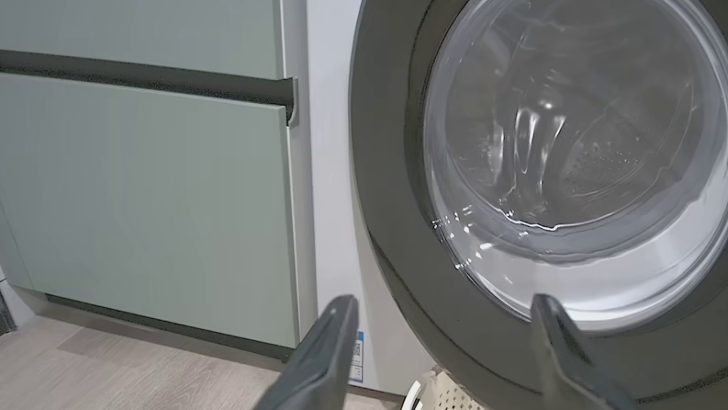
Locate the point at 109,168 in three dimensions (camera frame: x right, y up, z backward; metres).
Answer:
(-0.351, 0.049, -0.698)

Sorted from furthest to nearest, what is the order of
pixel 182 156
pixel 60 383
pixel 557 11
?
pixel 60 383, pixel 182 156, pixel 557 11

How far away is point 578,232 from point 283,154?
14.58 inches

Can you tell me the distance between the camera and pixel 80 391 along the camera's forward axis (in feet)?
2.672

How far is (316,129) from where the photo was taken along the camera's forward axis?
0.553m

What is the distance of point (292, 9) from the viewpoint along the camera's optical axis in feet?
1.651

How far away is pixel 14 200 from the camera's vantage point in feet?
2.686

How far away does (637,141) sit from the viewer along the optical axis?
0.439m

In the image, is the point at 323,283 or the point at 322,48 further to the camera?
the point at 323,283

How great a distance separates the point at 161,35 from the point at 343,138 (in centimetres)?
23.6

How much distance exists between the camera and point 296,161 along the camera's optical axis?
0.588m

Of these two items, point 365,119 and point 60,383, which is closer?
point 365,119

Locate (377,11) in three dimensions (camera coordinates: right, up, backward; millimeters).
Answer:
(14, 180, -437)

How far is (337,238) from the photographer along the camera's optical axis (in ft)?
2.000

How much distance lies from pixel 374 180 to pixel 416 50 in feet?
0.474

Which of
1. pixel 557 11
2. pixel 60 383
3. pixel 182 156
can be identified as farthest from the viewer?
pixel 60 383

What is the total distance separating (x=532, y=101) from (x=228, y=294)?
1.734ft

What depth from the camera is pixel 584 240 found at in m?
0.503

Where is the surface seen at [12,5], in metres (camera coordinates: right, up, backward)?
(-0.433, 0.246, -0.638)

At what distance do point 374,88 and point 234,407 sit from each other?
572 mm

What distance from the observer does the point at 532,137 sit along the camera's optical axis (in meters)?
0.487

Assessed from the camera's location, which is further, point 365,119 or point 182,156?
point 182,156

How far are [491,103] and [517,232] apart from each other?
0.517ft
